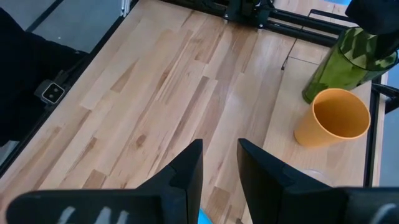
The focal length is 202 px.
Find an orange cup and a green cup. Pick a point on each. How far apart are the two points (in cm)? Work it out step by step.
Orange cup: pixel (334, 118), depth ≈ 37.6 cm
Green cup: pixel (349, 59), depth ≈ 34.6 cm
Gap across the image ≈ 10.3 cm
Depth gap = 37.6 − 34.6 = 3.0 cm
Distance = √(gap across the image² + depth gap²) = √(10.3² + 3.0²) = 10.7 cm
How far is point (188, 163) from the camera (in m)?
0.074
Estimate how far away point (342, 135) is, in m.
0.354
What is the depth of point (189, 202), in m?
0.060
